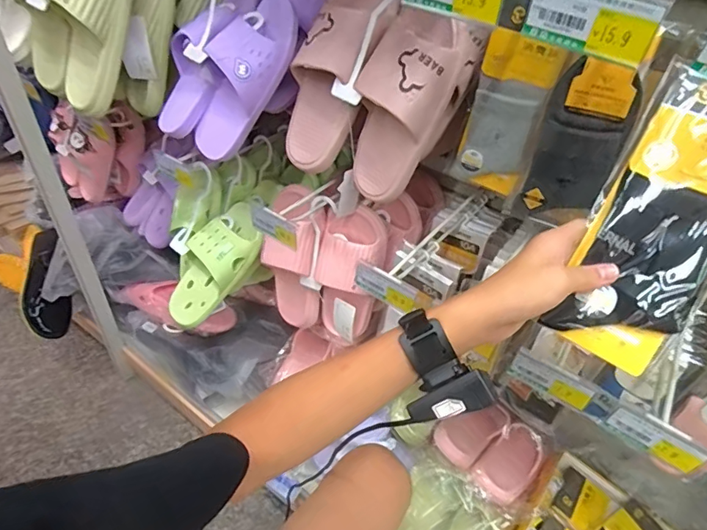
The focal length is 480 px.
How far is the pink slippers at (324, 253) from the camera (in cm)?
78.3
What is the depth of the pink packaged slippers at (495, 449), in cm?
94.3
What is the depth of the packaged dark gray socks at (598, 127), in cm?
52.3
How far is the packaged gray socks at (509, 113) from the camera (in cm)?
60.9
